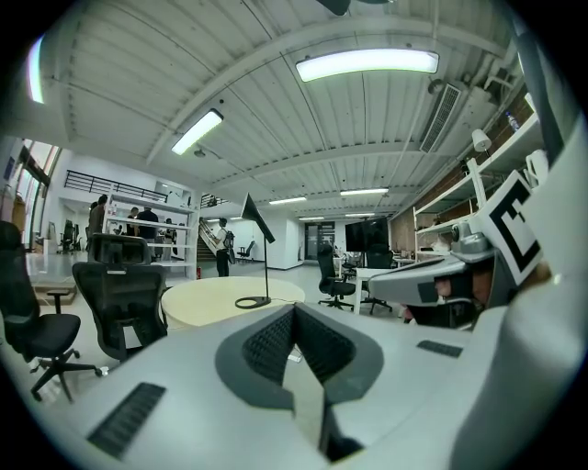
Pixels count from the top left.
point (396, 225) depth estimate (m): 5.5
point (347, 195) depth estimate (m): 4.6
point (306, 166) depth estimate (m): 3.1
